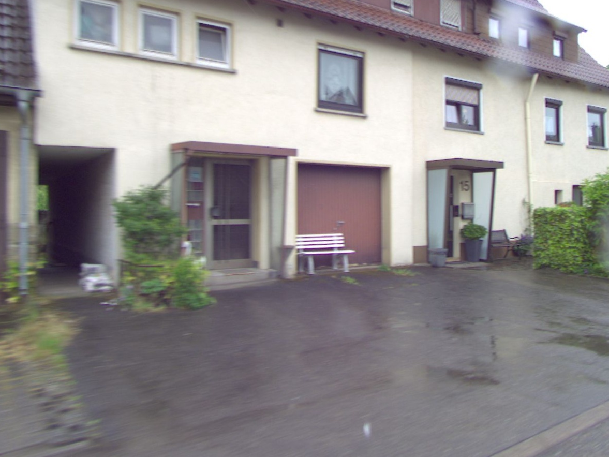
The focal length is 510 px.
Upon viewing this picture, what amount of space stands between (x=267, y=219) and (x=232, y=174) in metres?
1.07

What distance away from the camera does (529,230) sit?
1419 centimetres

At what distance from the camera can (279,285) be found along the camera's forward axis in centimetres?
891

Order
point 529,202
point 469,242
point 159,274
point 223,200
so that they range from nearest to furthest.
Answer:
point 159,274, point 223,200, point 469,242, point 529,202

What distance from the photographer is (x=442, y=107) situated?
12.5 m

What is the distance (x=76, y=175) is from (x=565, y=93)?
13746 millimetres

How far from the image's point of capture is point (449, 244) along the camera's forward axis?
1278 centimetres

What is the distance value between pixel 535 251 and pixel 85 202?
9.86 meters

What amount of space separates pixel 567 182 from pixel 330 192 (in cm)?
829

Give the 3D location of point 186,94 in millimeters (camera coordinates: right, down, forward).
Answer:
(-2097, -2282, 9021)

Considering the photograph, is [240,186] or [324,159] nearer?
[240,186]

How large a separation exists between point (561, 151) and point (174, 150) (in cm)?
1165

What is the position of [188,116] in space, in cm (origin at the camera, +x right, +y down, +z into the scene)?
(-206, -192, 906)

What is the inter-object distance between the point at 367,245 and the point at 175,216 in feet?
16.0

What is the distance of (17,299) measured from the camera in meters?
7.73

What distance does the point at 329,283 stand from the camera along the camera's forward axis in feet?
30.4

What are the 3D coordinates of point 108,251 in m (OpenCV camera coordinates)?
(-3.43, 0.39, 9.06)

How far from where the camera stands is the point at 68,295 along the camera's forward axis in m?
8.09

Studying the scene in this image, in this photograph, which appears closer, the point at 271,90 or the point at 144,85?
the point at 144,85

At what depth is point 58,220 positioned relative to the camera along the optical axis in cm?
1473

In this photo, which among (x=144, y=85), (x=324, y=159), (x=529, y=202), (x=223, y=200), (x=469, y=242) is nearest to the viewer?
(x=144, y=85)

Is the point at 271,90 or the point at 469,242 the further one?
the point at 469,242

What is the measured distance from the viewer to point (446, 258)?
37.8 ft
